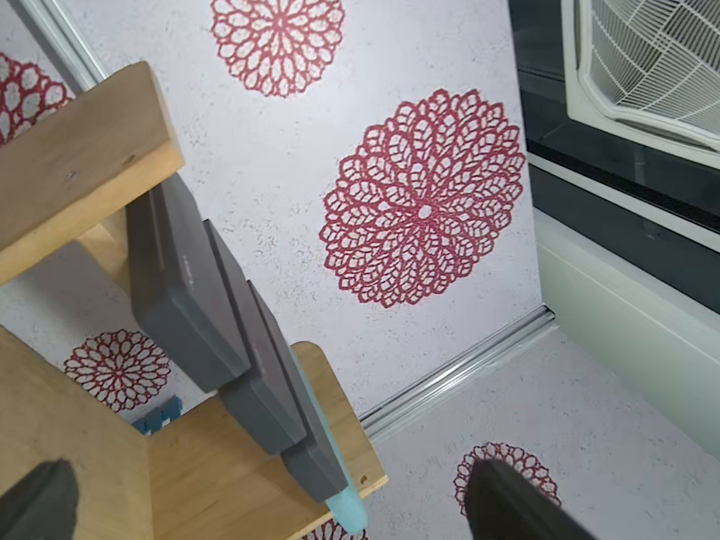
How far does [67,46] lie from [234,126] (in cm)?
20.5

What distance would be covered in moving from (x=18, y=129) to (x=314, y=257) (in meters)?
0.439

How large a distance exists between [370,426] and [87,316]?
0.615 metres

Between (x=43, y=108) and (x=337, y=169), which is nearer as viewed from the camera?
(x=43, y=108)

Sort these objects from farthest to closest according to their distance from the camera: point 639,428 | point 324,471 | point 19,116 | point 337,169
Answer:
point 639,428, point 337,169, point 19,116, point 324,471

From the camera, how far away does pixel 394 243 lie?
756 millimetres

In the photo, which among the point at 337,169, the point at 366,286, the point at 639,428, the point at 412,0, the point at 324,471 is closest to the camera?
the point at 324,471

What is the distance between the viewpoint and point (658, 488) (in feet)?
2.715

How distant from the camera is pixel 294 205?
0.634 meters

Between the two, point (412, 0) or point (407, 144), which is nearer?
point (412, 0)

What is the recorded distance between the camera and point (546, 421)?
36.64 inches

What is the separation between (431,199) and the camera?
2.418ft

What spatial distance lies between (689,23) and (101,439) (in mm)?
1796

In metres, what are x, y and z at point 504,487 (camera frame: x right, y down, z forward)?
(0.026, 0.039, 0.091)

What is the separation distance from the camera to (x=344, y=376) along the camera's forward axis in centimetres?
89.2

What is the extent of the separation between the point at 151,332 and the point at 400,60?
524mm

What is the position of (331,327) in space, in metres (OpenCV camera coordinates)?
(-0.060, 0.096, 0.800)

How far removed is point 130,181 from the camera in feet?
0.563

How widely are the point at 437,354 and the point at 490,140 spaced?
0.447 m

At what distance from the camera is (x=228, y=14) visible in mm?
467

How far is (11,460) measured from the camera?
1.053ft

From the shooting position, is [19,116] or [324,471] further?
[19,116]

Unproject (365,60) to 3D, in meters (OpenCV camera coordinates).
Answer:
(0.003, -0.261, 0.564)
